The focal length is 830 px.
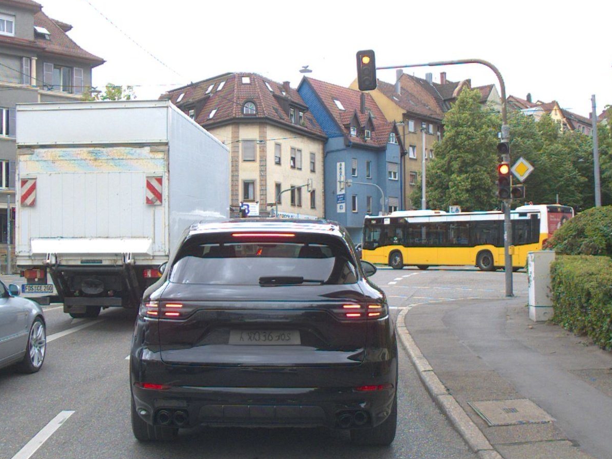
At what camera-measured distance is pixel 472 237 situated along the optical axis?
42685mm

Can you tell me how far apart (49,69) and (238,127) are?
1810 cm

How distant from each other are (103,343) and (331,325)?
7.22 m

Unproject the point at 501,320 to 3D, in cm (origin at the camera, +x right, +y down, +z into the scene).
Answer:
(318, 141, 1377)

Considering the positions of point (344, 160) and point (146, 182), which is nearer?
point (146, 182)

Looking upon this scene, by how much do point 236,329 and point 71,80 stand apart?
180 ft

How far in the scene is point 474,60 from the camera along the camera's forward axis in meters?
21.0

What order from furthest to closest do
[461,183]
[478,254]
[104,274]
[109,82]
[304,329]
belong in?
[461,183]
[109,82]
[478,254]
[104,274]
[304,329]

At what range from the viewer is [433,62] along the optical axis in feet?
71.6

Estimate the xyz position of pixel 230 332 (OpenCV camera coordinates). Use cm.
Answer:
(-50, 65, 550)

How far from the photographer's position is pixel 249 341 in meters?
5.49

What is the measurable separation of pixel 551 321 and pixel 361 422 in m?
7.73

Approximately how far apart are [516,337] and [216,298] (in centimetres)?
695

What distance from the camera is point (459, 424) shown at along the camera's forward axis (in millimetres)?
6955

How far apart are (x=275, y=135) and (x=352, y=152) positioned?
11021 mm

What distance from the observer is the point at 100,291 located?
13081mm

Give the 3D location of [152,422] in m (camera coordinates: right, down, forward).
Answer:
(-1.03, 1.23, 5.51)

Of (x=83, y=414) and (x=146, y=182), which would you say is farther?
(x=146, y=182)

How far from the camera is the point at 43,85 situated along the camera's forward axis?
5522 cm

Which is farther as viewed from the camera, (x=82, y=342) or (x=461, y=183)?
(x=461, y=183)

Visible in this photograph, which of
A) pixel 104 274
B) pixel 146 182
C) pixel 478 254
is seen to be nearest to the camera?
pixel 146 182

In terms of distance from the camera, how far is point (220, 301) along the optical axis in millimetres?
5639

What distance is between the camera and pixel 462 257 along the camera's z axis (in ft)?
141
